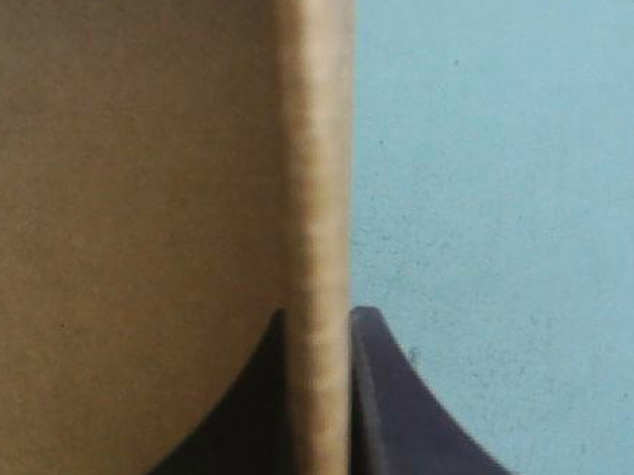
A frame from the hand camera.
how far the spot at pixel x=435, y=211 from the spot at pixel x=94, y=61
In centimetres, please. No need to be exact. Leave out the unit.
35
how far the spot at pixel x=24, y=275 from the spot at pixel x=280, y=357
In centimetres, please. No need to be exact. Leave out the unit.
9
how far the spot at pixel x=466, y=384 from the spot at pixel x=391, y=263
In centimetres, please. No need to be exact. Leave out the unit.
9
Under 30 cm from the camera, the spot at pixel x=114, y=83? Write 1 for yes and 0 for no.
1
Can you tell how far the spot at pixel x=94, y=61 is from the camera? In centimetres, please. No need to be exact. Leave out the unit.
15
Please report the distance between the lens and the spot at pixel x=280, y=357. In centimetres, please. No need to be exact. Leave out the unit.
10
